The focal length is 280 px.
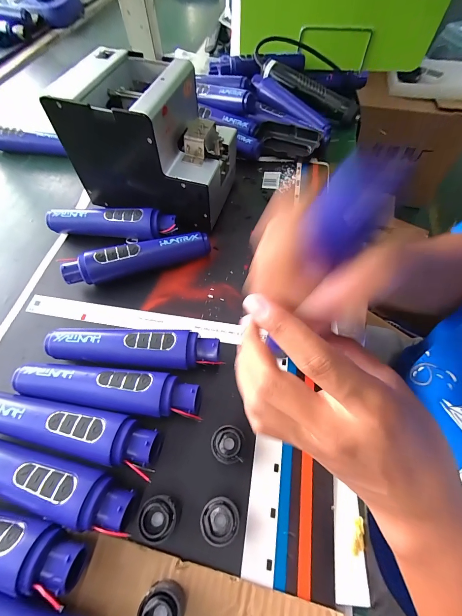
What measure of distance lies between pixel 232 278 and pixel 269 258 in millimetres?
204

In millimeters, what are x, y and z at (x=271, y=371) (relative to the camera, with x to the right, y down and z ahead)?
(23, 36, 159)

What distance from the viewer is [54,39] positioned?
0.721 metres

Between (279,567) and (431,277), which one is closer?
(279,567)

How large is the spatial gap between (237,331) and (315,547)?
0.650 ft

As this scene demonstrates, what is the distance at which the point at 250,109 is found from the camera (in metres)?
0.478

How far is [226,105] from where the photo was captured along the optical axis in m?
0.477

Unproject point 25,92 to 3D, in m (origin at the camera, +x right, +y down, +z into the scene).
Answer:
(-0.460, -0.482, 0.625)

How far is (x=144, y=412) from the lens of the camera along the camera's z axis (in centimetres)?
24.6

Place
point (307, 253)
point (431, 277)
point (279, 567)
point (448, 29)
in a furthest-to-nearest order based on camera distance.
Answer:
point (448, 29) > point (431, 277) > point (279, 567) > point (307, 253)

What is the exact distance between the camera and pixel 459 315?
0.957 ft

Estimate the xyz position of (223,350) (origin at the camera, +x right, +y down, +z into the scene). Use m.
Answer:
(-0.008, 0.047, 0.309)

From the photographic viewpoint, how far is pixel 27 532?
0.658 feet

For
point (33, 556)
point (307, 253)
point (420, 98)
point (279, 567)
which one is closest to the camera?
point (307, 253)

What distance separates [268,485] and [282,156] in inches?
18.22

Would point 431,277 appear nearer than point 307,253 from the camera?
No

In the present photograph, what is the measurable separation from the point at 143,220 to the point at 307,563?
38.1 centimetres

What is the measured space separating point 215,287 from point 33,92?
0.685 m

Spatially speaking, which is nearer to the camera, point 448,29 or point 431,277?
point 431,277

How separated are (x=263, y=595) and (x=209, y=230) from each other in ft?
1.208

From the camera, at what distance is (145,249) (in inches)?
13.07

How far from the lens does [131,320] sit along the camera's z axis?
1.065ft

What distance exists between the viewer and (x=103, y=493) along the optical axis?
214 millimetres
